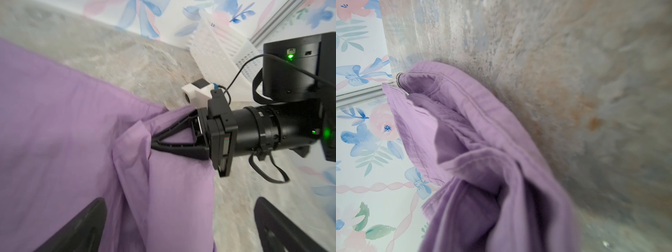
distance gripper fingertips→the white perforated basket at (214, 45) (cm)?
38.8
